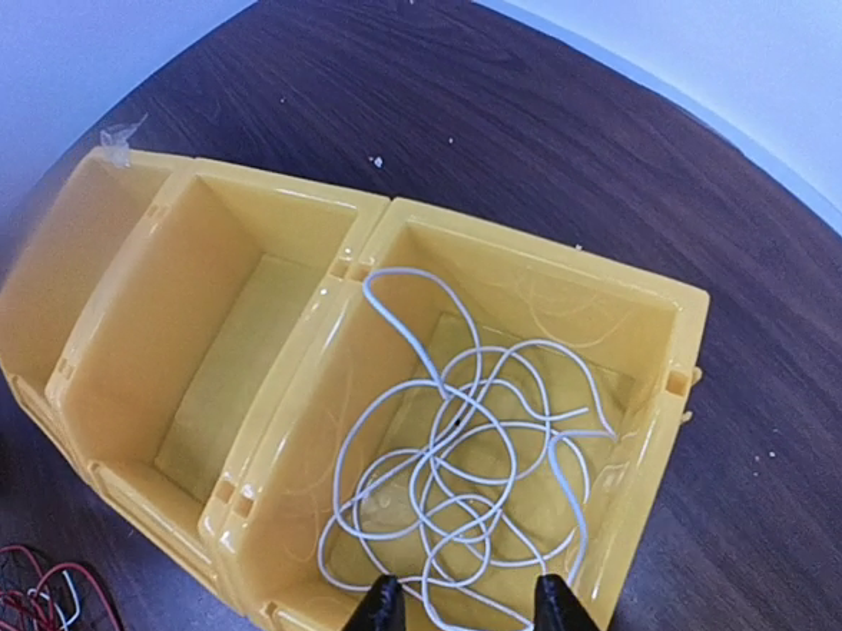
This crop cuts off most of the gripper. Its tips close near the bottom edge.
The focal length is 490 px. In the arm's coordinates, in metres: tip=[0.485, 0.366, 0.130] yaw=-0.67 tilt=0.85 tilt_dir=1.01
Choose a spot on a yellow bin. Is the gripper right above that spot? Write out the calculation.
Yellow bin: pixel (201, 372)
Going straight down, the gripper lands at: (502, 575)
Error right in the picture ≈ -0.165 m
Error up in the picture ≈ 0.100 m
Picture right, in the arm's axes = (cos(yaw), sin(yaw)) = (cos(-0.67), sin(-0.67)) = (0.784, -0.621)
Picture up, in the arm's axes = (-sin(yaw), cos(yaw)) = (0.621, 0.784)
Move = error right × picture right + error up × picture up = -0.165 × (0.784, -0.621) + 0.100 × (0.621, 0.784) = (-0.067, 0.181) m
Target = tip + move = (0.485, 0.366) + (-0.067, 0.181) = (0.418, 0.547) m
Length of the move = √((-0.067)² + 0.181²) = 0.193 m
Lined up (within 0.02 m)? 0.193 ≥ 0.02, so no
